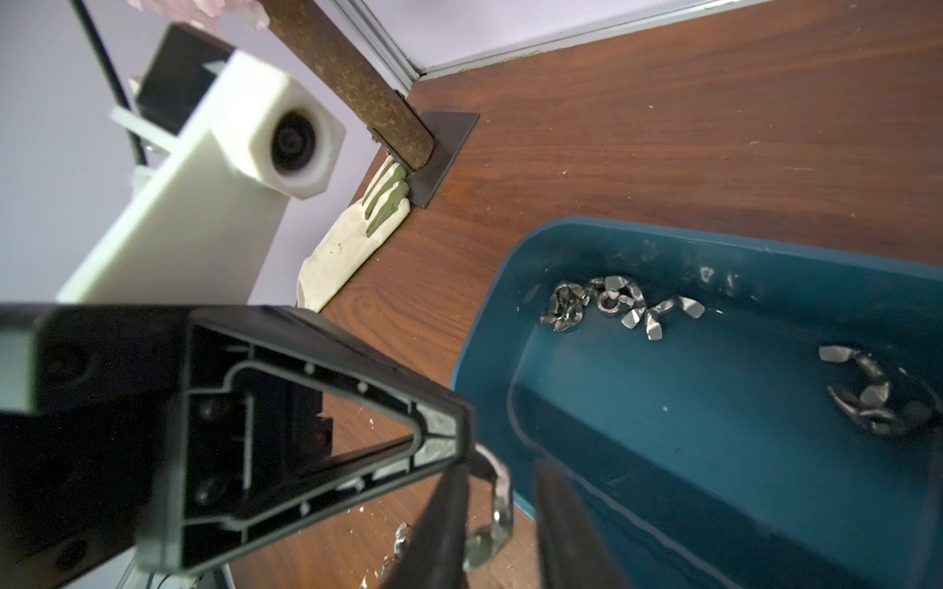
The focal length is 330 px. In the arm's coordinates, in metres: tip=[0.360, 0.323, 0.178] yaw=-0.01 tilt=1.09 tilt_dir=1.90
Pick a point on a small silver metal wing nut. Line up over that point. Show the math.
Small silver metal wing nut: at (503, 505)
Where the gripper would land: (619, 497)
Offset right in the picture ~ 0.001 m
Offset up in the picture ~ -0.005 m
Picture right, in the arm's axes = (cos(yaw), sin(yaw)) = (cos(-0.01), sin(-0.01)) = (1.000, -0.010)
Picture up, in the arm's axes = (-sin(yaw), cos(yaw)) = (0.010, 1.000)
Move = offset right * picture right + offset up * picture up = 0.001 * (1.000, -0.010) + (-0.005) * (0.010, 1.000) = (0.001, -0.005) m
Goal = tip + move = (0.360, 0.323) + (0.001, -0.005) = (0.361, 0.318) m
Length of the move = sqrt(0.001**2 + (-0.005)**2) = 0.005 m
Lined up before the move (within 0.02 m)? 0.005 < 0.02, so yes
